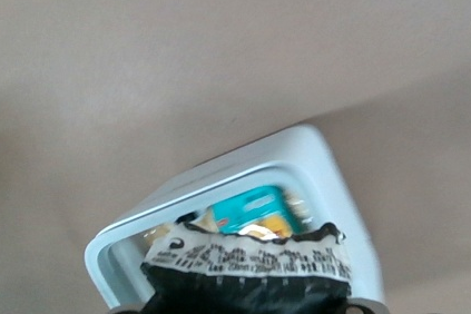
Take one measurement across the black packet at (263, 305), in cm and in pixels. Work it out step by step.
Actual size ≈ 5.0 cm
Endpoints: (162, 305), (339, 305)
Size in the image = 339 − 162 = 177 px
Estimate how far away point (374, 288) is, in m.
0.281
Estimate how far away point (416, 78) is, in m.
0.317
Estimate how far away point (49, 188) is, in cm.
39.2
